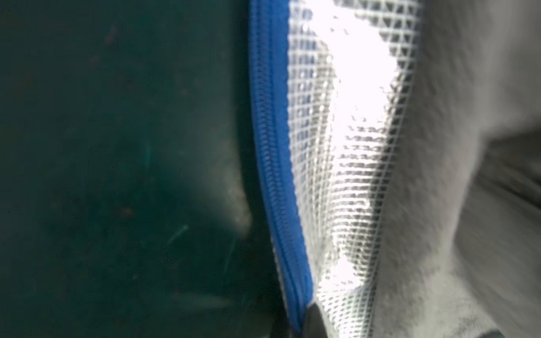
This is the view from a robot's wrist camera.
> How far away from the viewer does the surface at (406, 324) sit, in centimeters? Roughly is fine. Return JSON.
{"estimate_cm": 9}
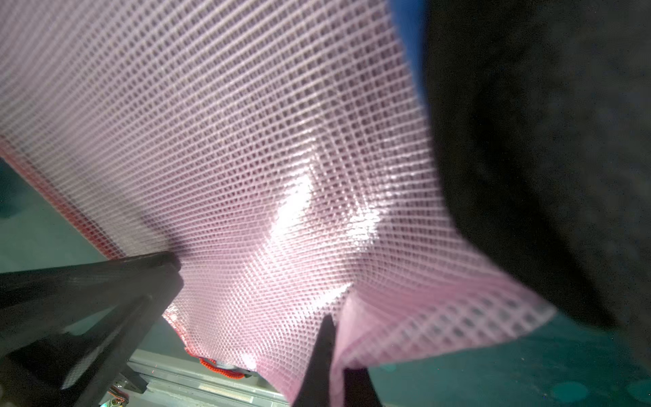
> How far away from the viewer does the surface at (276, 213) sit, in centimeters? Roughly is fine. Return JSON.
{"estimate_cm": 9}
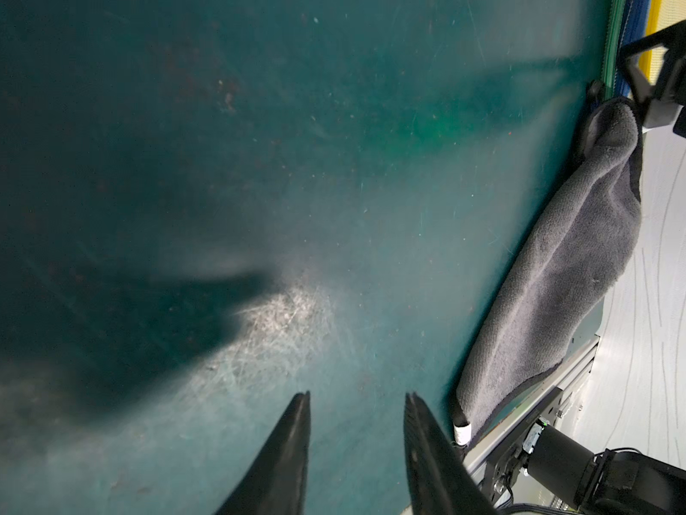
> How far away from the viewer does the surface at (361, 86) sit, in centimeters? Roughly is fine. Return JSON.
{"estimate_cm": 12}
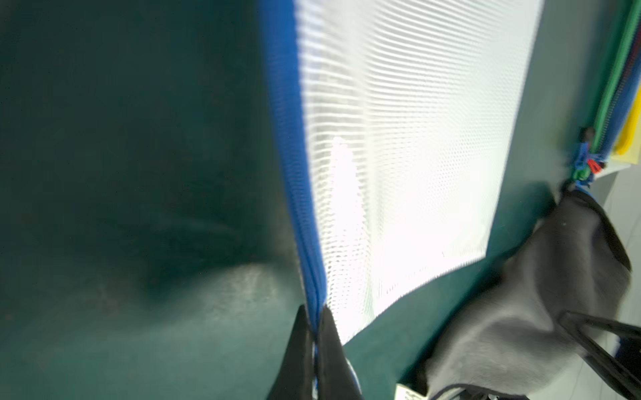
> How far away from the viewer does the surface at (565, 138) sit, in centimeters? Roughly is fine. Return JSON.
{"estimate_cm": 25}
